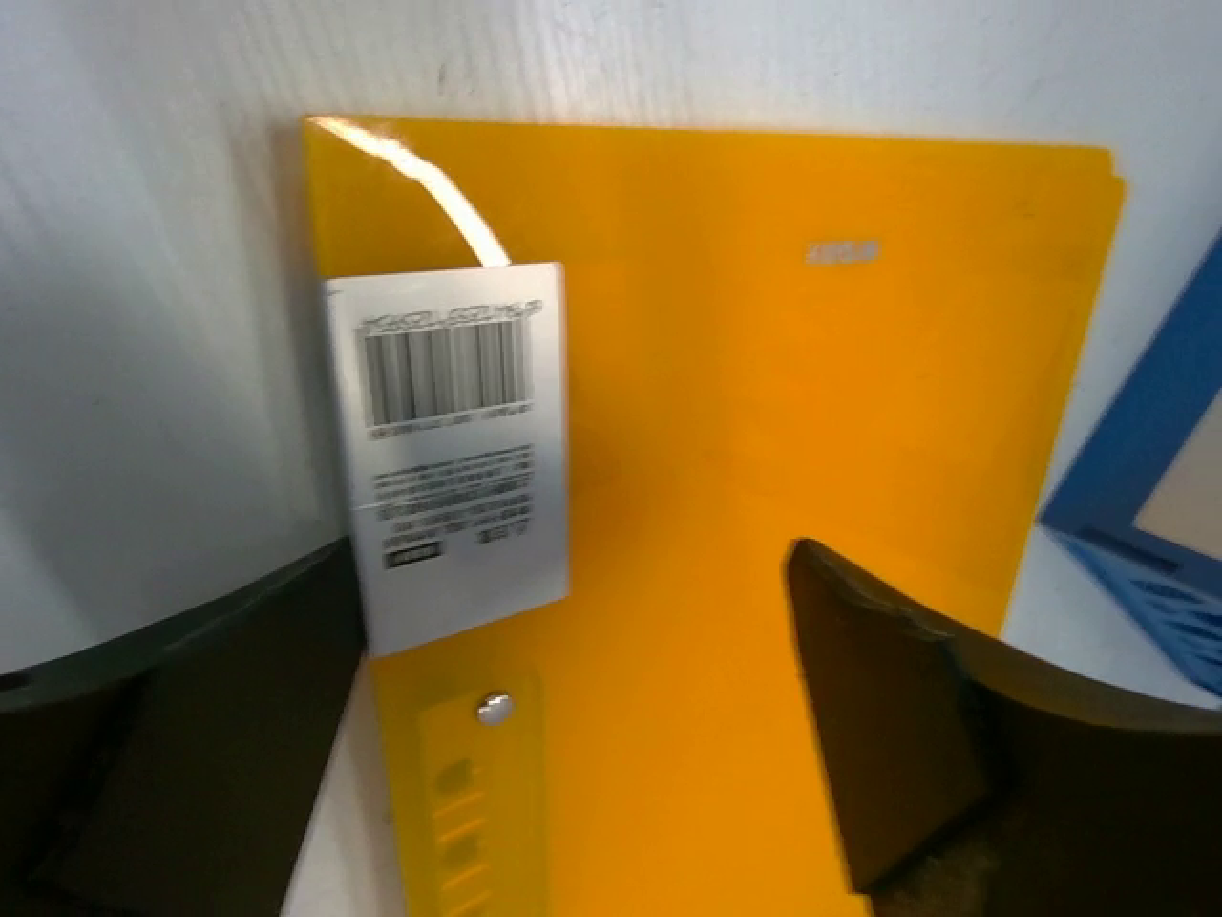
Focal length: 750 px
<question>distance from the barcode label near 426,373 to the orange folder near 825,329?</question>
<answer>approximately 10.3 cm</answer>
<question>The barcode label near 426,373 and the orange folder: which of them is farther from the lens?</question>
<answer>the orange folder</answer>
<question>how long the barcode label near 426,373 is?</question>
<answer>approximately 3.0 cm</answer>
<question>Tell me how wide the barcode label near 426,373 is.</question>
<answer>approximately 1.5 cm</answer>
